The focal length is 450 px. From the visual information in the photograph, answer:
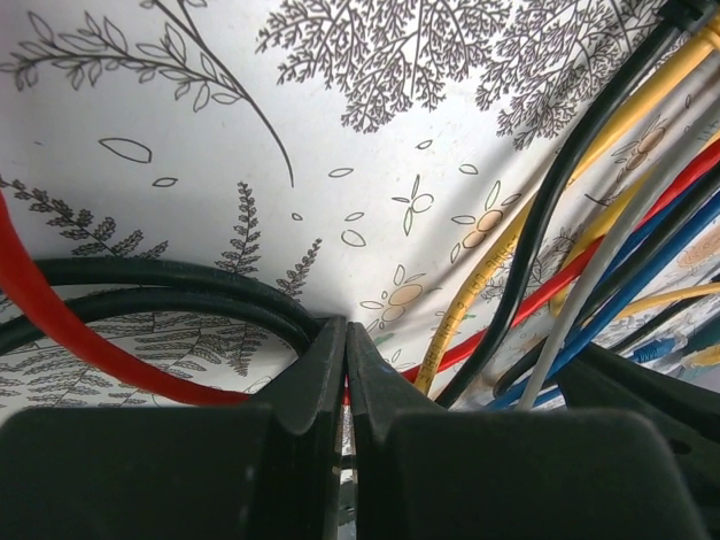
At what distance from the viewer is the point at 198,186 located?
0.290 feet

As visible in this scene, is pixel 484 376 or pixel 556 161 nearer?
pixel 556 161

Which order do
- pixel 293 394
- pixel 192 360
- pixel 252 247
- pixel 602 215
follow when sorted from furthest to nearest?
pixel 602 215
pixel 192 360
pixel 252 247
pixel 293 394

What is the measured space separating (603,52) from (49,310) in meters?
0.134

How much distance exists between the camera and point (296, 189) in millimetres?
100

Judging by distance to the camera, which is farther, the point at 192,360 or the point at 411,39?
the point at 192,360

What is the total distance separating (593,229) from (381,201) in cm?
10.3

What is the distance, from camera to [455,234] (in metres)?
0.140

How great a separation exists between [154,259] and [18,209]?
26 mm

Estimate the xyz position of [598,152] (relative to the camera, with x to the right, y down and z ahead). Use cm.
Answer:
(6.5, -3.2, 12.3)

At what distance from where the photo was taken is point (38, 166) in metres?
0.072

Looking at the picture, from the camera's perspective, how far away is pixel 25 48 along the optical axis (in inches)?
2.39

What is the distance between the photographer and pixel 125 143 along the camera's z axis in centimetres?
7.6

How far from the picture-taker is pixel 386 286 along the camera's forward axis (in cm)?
14.5

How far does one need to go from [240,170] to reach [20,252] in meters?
0.041

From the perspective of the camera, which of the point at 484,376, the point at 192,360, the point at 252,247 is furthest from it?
the point at 484,376

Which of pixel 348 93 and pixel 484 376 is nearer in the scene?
pixel 348 93

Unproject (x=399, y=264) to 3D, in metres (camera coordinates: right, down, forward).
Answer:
(0.012, -0.002, 0.139)

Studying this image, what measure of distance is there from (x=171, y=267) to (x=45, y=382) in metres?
0.049

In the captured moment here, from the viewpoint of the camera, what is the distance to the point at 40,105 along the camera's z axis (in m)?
0.066

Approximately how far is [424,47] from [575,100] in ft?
0.174

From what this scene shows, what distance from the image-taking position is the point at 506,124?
0.371ft

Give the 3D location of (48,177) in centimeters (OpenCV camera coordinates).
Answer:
(-5.3, -1.6, 7.5)
